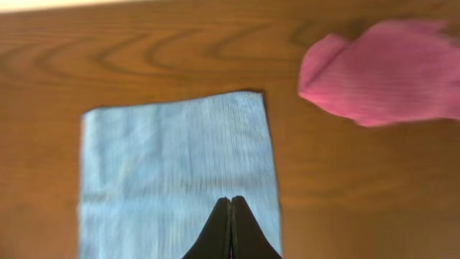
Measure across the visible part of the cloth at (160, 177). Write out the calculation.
Actual size: about 30.9 cm
Endpoints: (81, 182), (274, 171)
Size in the image = sqrt((274 - 81)^2 + (182 - 171)^2) = 193 px
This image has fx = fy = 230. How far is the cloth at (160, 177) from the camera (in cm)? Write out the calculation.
Distance = focal length * actual size / size in the image = 230 * 30.9 / 193 = 36.8 cm
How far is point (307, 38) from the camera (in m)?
0.363
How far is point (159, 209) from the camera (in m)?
0.357
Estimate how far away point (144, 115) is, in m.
0.378
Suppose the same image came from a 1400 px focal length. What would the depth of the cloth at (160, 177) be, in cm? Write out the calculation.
Distance = focal length * actual size / size in the image = 1400 * 30.9 / 193 = 224.1 cm
